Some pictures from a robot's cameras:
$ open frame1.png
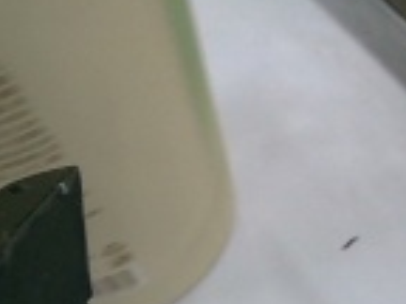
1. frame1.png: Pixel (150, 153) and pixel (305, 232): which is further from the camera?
pixel (305, 232)
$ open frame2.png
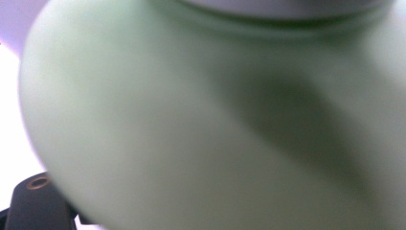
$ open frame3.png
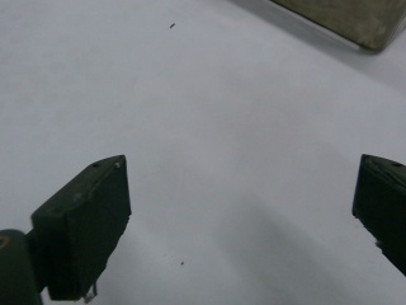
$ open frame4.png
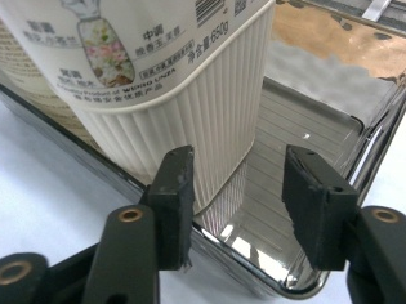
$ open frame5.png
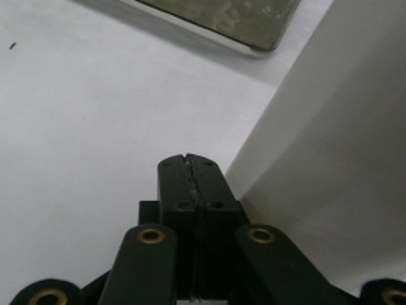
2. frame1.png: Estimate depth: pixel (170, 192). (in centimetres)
15.1
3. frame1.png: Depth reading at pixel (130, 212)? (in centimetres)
14.3
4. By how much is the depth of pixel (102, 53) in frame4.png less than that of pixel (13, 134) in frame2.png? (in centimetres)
15.8
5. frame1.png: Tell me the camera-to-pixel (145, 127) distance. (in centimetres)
12.9
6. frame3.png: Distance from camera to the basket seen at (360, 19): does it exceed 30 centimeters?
nope
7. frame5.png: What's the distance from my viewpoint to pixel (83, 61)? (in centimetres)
18.2
